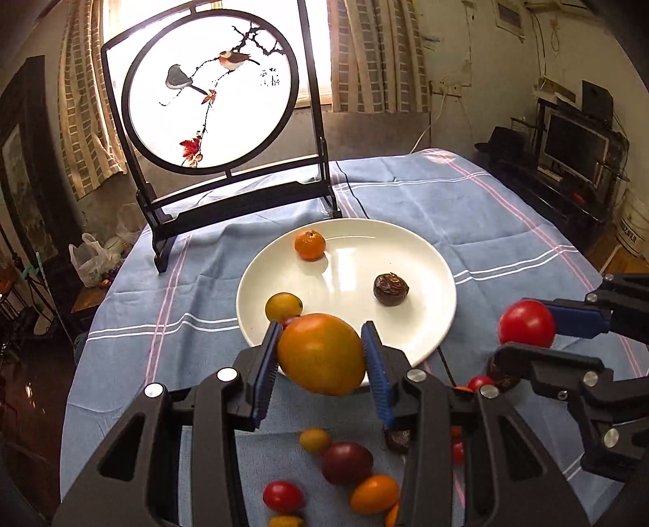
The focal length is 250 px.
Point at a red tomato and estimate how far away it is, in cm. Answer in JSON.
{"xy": [526, 322], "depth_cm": 7.8}
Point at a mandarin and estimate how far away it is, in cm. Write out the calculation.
Position in the image: (310, 245)
Opposite edges: (293, 245), (325, 245)
Size in the image = 325 - 293 = 32 px
Physical size ≈ 4.4 cm
Depth = focal length × physical size / size in the image = 250 × 4.4 / 32 = 34.4 cm
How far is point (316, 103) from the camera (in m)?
0.35
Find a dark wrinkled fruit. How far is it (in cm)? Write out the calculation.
Position in the image: (390, 288)
Opposite edges: (377, 276), (402, 301)
Size in the image = √((402 - 377)² + (301 - 276)²) = 35 px
Physical size ≈ 4.1 cm
Depth = focal length × physical size / size in the image = 250 × 4.1 / 35 = 29.3 cm
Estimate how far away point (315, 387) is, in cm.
9.1
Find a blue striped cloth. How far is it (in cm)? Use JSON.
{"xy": [467, 211], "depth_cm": 42.3}
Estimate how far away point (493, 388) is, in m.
0.06
